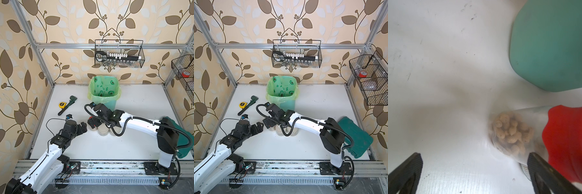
Q1. What left/right and up/down correction puts the mint-green bin seen at [572, 41] dead ahead of the jaws?
[A] left by 13.2 cm and up by 8.4 cm
[B] right by 13.2 cm and down by 8.4 cm
[C] right by 13.2 cm and up by 8.4 cm
[D] left by 13.2 cm and down by 8.4 cm
A1. C

Q2. To grab the moldy peanuts seen at [511, 132], do I steer left or right?
[A] right
[B] left
A2. A

Q3. Is the gripper going to be short of the mint-green bin seen at [572, 41] even after moving 6 cm in the direction it points?
[A] Yes
[B] No
A3. A

